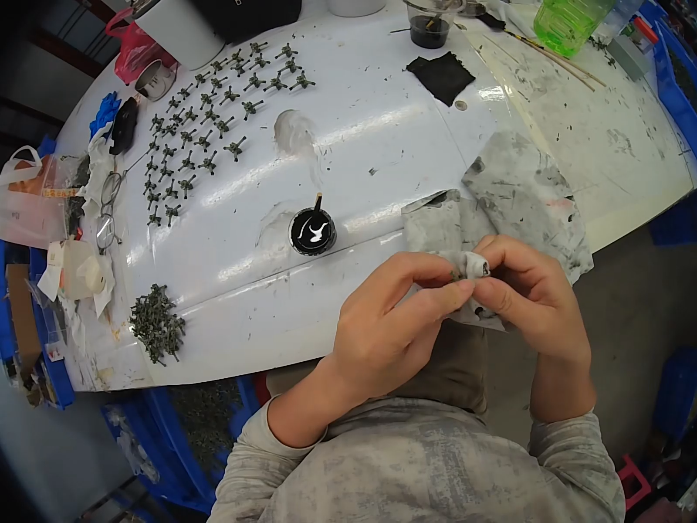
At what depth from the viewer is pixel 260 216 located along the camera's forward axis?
0.251 metres

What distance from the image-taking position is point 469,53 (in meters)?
0.221

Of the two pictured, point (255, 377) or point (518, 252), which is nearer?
point (518, 252)

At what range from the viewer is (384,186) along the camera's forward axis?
233 millimetres

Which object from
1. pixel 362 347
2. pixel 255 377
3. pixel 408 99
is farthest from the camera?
pixel 255 377

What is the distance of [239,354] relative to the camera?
0.256 m

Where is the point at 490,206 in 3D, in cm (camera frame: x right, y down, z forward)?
(12.1, -4.8, 20.4)

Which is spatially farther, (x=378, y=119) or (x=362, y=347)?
(x=378, y=119)

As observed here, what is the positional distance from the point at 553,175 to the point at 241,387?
2.086ft

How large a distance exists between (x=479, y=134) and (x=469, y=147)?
2.1cm

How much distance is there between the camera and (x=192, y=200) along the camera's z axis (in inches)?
10.53

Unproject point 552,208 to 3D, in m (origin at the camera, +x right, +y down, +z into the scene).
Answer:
(0.199, -0.054, 0.203)

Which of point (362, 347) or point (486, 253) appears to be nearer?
point (362, 347)

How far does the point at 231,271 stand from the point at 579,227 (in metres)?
0.360

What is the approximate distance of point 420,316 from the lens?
127mm

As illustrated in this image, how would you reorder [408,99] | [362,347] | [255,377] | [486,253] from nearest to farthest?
[362,347] < [486,253] < [408,99] < [255,377]

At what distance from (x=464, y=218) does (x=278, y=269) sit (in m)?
0.177

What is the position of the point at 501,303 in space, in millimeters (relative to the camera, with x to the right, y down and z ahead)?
(99, 27, 151)

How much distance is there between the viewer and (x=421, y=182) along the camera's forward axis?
228 millimetres

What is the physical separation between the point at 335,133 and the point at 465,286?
188mm

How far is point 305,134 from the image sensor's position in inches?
9.70

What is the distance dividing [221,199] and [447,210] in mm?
225

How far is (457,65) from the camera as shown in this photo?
0.726 feet
